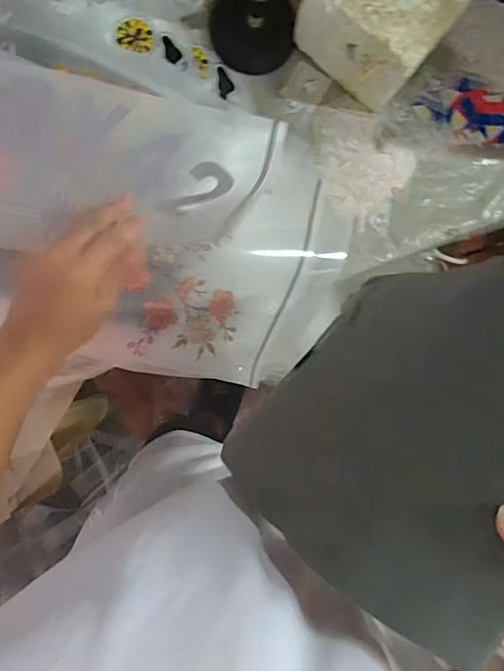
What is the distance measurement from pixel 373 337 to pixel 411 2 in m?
0.380

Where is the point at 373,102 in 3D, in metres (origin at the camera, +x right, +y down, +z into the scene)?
(0.147, -0.284, 0.572)

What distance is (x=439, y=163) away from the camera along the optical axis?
60.0 centimetres

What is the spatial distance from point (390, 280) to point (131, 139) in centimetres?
28.4

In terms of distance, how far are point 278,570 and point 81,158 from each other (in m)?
0.402

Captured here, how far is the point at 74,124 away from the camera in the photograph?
460 mm

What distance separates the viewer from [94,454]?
1.312 meters

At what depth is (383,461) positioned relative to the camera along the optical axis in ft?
0.943

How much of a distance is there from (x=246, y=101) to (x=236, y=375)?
0.339 m

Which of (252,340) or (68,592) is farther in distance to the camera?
(252,340)

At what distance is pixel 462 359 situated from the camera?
275mm

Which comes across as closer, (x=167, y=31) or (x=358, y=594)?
(x=358, y=594)

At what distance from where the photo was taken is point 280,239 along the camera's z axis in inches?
22.12

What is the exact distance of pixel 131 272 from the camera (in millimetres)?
504

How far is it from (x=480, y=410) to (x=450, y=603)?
0.102m

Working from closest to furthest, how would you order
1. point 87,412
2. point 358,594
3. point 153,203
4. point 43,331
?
point 358,594 < point 43,331 < point 153,203 < point 87,412

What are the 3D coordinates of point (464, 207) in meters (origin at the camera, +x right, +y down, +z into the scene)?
(0.266, -0.162, 0.600)

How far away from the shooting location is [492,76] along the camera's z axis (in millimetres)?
596

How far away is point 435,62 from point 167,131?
370 mm

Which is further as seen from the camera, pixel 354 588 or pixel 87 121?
pixel 87 121

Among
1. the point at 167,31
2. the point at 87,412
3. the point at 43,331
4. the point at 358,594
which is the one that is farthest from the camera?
the point at 87,412

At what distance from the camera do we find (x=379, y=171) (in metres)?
0.595

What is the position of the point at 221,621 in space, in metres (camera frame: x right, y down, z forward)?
(-0.015, 0.140, 0.245)
